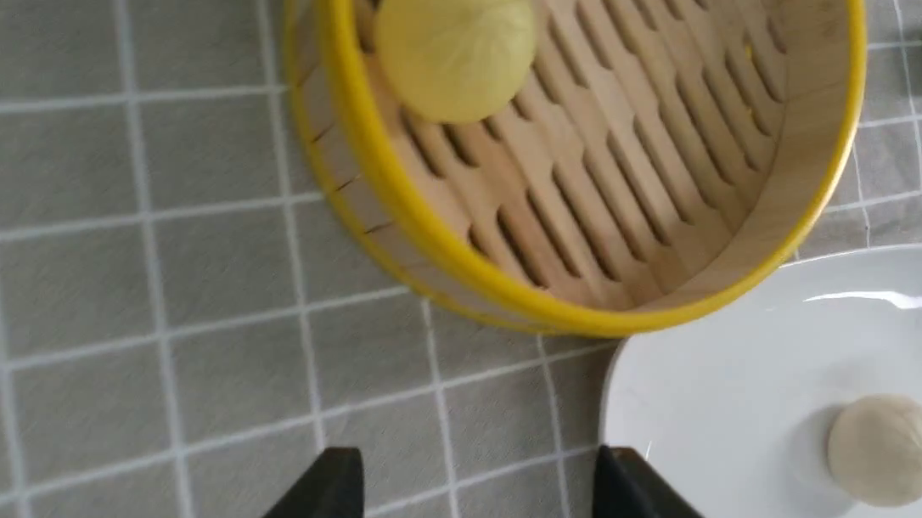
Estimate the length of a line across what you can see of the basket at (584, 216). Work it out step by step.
Actual size ~ 20.0 cm
Edges: (309, 161), (845, 161)
Size in the image = 845 - 309 = 536 px
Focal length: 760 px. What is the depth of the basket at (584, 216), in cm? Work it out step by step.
Depth = focal length * actual size / size in the image = 760 * 20.0 / 536 = 28.4 cm
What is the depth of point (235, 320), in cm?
25.9
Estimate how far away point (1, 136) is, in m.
0.23
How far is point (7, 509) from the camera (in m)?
0.23
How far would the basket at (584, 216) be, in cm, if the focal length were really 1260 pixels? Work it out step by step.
Depth = focal length * actual size / size in the image = 1260 * 20.0 / 536 = 47.0 cm
